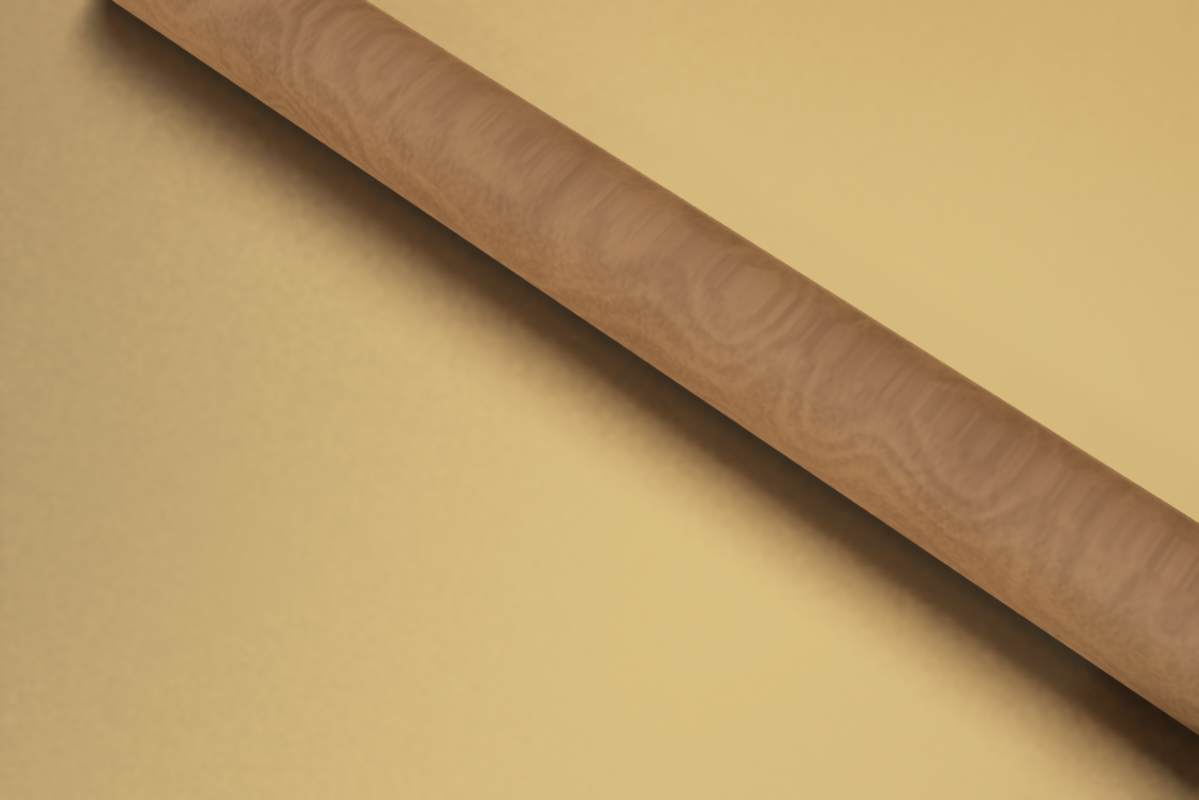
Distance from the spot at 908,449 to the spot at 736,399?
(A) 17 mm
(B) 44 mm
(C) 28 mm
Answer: (C) 28 mm
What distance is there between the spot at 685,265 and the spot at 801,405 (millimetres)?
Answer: 28 mm
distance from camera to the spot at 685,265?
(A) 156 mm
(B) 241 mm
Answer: (B) 241 mm
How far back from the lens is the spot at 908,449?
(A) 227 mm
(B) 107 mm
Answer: (A) 227 mm
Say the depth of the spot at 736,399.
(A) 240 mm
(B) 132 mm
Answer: (A) 240 mm
